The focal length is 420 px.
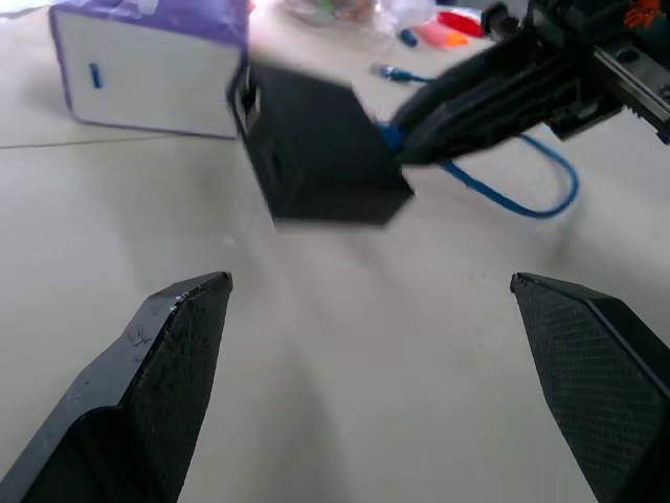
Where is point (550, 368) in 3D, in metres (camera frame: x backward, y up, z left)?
(-0.085, -0.024, -0.045)

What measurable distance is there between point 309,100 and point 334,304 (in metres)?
0.08

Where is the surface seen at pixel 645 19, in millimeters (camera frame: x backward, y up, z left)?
(-133, 76, -100)

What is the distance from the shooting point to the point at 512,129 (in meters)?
0.15

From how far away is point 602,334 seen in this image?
68 millimetres

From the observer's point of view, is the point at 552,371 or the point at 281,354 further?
the point at 281,354

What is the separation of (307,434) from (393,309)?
63 millimetres

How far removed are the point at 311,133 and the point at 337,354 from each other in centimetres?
7.5

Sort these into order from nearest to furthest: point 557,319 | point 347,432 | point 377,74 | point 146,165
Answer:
point 557,319, point 347,432, point 146,165, point 377,74

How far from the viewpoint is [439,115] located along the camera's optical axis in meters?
0.15

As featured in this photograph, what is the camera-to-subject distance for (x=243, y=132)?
140mm

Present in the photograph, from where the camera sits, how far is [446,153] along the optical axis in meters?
0.15

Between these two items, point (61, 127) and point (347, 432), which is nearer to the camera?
point (347, 432)

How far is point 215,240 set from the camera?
173 millimetres

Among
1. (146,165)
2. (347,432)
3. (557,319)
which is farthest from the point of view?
(146,165)

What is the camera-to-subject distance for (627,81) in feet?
0.43

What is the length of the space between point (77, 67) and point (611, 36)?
222 mm

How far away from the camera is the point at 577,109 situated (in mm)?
153

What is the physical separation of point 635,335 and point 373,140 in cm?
9.7

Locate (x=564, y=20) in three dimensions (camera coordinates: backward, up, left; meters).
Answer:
(-0.138, 0.079, -0.077)

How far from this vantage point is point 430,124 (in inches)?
5.79

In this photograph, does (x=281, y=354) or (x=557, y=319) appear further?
(x=281, y=354)

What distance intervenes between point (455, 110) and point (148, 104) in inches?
6.14
